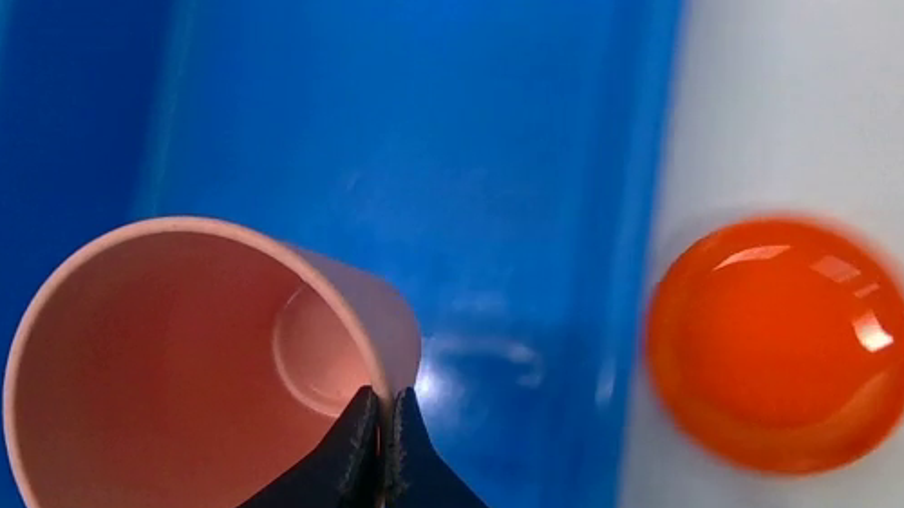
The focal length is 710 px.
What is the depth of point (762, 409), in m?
0.42
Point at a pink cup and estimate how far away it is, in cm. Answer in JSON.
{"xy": [190, 351], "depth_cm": 19.5}
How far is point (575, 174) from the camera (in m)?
0.46
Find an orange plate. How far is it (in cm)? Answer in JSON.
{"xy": [781, 329], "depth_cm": 42.1}
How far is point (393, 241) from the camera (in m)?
0.48
